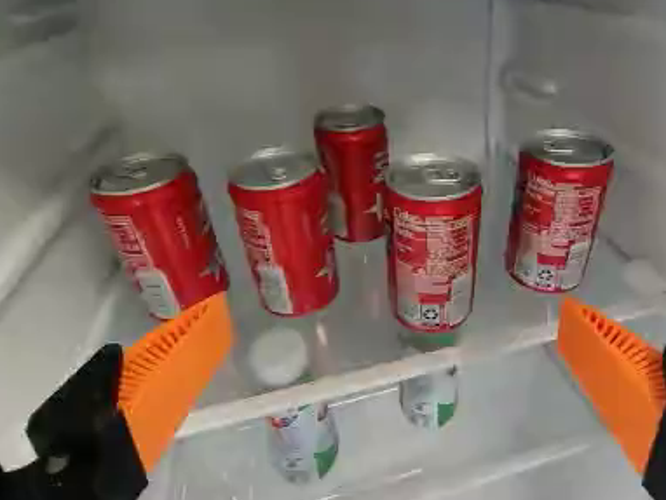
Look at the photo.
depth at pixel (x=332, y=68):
396 mm
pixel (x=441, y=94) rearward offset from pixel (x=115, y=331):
96 mm
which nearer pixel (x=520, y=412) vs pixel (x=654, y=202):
pixel (x=654, y=202)
